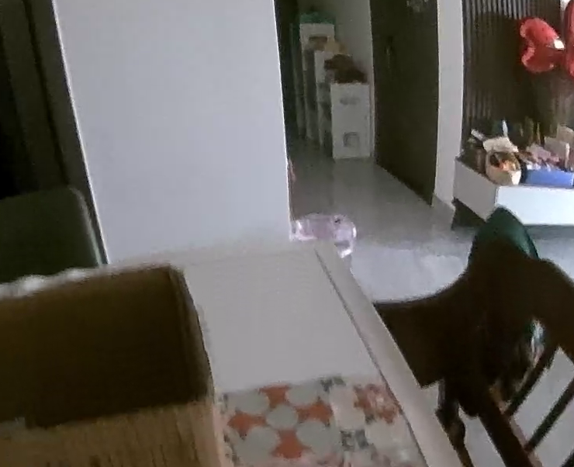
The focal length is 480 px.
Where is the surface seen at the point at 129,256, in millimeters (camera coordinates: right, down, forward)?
(-487, 63, 1440)

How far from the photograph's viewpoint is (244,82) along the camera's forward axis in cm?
132.2

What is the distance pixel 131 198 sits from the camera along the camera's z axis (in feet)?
4.502

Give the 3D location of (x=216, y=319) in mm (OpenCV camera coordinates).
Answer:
(-78, 94, 517)

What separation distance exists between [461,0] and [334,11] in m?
1.883

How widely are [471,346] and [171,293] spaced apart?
0.454m

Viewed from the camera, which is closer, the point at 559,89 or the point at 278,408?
the point at 278,408

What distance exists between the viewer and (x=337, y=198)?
2915 millimetres

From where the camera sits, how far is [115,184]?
1.340m

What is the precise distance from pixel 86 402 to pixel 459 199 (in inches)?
91.41

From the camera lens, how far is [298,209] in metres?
2.767

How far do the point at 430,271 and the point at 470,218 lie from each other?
503mm

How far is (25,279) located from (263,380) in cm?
40.8

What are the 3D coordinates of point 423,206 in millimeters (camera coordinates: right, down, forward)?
(816, -186, 2791)

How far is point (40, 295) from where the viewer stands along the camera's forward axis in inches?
11.74

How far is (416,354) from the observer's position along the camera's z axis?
61.6cm

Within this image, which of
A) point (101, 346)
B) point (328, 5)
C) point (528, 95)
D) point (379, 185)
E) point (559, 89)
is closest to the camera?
point (101, 346)

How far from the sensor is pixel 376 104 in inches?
133.66

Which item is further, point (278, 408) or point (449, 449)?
point (278, 408)

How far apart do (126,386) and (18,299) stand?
4.41 inches

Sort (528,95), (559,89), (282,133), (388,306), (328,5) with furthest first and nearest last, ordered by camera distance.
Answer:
(328,5), (528,95), (559,89), (282,133), (388,306)

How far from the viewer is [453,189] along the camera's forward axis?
243.9 cm

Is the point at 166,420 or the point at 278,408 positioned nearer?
the point at 166,420
